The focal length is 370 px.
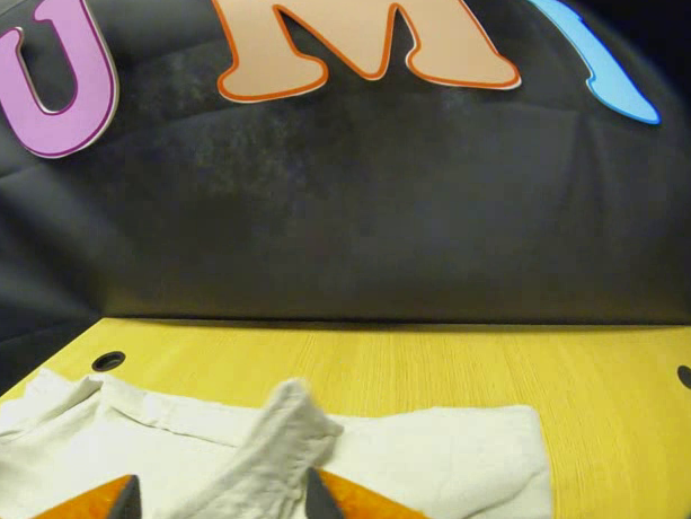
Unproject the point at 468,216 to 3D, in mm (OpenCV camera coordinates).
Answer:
(150, -63, 416)

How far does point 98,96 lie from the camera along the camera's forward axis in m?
0.35

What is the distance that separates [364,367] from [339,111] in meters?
0.33

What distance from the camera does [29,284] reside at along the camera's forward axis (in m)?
0.48

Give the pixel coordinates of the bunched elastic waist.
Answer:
(251,487)

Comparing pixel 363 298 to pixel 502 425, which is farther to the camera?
pixel 363 298

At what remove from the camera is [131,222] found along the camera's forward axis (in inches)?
17.18

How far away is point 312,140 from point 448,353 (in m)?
0.32

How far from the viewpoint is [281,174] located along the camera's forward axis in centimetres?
40.9

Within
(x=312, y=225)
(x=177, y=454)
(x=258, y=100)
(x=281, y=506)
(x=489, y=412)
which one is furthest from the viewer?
(x=312, y=225)

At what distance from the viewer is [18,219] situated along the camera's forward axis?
16.74 inches

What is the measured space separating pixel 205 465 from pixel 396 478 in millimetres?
157

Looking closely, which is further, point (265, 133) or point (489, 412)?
point (265, 133)

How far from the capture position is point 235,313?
49.2cm

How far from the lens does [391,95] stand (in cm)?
37.0

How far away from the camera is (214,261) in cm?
45.9

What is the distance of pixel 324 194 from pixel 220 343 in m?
0.26

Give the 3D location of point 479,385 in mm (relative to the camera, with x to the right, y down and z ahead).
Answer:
(158, 142, 362)
